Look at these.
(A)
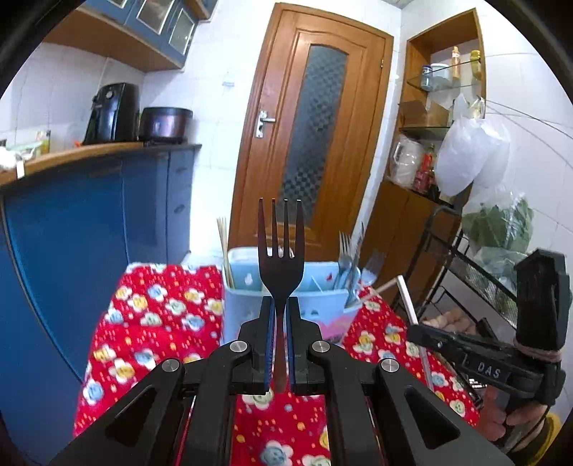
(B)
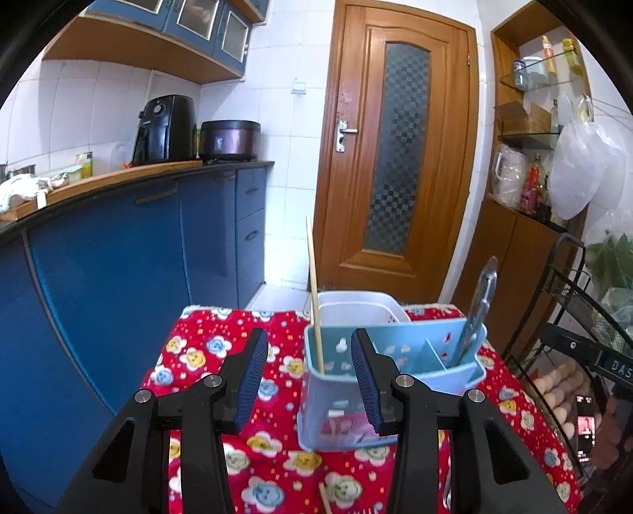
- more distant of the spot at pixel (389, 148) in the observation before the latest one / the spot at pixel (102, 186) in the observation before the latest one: the spot at pixel (389, 148) in the observation before the latest one
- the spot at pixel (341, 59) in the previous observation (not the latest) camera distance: 40.8 inches
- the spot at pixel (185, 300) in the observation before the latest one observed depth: 14.8 inches
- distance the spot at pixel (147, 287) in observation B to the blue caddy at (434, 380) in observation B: 25.7 inches
